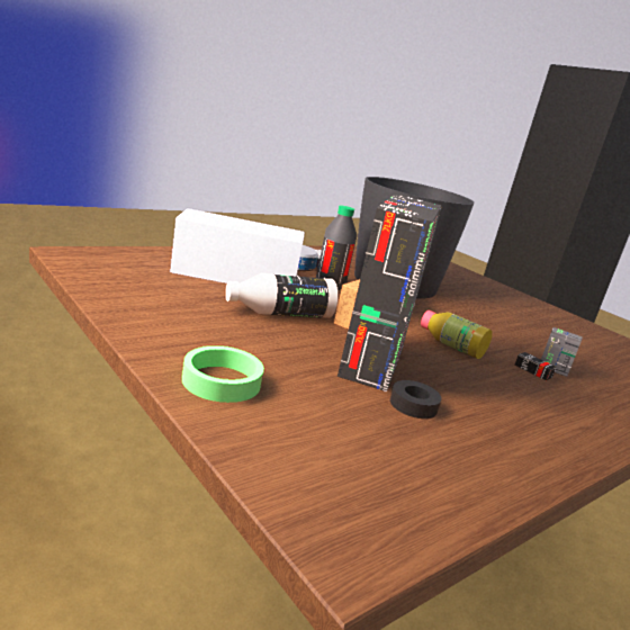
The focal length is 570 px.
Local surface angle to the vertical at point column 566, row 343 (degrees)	1
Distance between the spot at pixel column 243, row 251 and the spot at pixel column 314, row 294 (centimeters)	16.8
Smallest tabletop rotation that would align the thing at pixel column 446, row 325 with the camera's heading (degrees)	54
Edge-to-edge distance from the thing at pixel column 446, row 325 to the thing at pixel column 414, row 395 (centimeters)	18.2
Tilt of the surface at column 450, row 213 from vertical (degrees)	4
